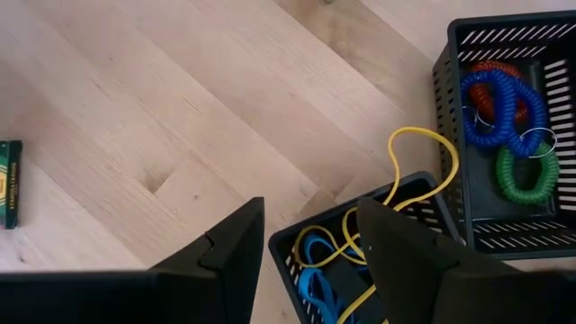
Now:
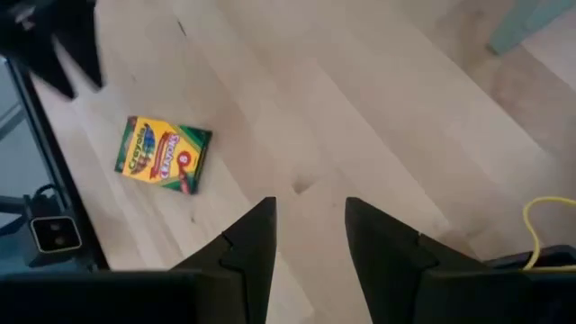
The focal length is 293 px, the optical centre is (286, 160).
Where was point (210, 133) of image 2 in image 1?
[18, 144]
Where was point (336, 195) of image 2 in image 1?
[195, 185]
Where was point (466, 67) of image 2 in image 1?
[302, 19]
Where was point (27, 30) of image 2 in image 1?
out of view
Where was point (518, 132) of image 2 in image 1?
[360, 80]
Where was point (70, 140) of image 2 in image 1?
out of view
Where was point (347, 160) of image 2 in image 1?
[200, 142]
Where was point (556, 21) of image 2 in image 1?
out of view
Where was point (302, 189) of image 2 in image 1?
[156, 185]
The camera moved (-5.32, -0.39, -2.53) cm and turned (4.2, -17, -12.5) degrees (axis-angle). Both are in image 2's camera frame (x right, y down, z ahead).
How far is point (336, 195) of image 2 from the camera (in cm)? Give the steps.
Match in image 1: (195, 185)
Lens distortion: small
Without the rotation = (195, 185) rotated by (-4.2, 17, 12.5) degrees = (278, 195)
Parallax in x = 278 − 336 = -58 px
Pixels from centre = 278 − 286 = -8 px
Depth = (focal length × move right − pixels from centre × move ahead) ÷ parallax = (293 × (-5.32) − (-8) × (-2.53)) ÷ (-58) = (-1558.76 − 20.24) ÷ (-58) = -1579 ÷ (-58) = 27.2 cm
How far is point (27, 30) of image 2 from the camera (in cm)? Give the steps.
Match in image 1: out of view, so can't triangulate
Depth by eye ≈ 26.9 cm
